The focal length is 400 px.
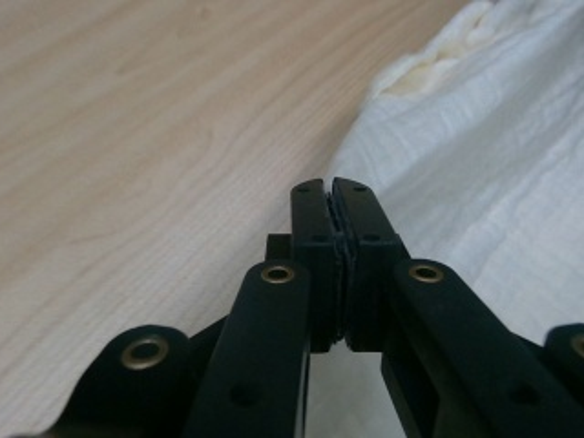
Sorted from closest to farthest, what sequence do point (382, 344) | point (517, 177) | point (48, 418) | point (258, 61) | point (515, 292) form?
point (382, 344)
point (48, 418)
point (515, 292)
point (517, 177)
point (258, 61)

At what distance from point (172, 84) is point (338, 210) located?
0.455 ft

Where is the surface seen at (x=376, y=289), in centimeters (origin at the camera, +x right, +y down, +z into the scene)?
(1.8, 1.5, 8.2)

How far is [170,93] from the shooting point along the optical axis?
197 millimetres

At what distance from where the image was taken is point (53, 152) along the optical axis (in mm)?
179

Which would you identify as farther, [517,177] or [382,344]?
[517,177]

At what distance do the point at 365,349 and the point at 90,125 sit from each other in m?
0.166

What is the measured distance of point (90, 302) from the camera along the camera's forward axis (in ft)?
0.489

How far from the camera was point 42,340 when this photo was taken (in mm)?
142

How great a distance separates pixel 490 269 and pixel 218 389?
5.57 inches

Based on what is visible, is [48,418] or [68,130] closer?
[48,418]

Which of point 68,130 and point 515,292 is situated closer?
point 515,292

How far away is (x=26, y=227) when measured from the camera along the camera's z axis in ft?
0.531

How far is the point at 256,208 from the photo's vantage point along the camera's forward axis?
0.169 metres

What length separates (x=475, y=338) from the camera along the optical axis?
0.058 metres

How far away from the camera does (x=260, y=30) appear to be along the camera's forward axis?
221mm

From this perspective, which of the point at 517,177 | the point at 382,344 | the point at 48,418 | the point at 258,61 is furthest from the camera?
the point at 258,61

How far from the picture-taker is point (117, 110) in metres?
0.191

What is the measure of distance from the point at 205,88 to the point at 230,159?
4.6cm

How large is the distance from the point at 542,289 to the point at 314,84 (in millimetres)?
140

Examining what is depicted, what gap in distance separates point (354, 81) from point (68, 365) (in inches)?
7.04

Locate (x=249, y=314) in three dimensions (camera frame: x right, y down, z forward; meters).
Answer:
(-0.007, 0.016, 0.065)

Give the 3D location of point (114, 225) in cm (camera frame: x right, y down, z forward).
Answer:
(-7.3, 0.3, 16.3)
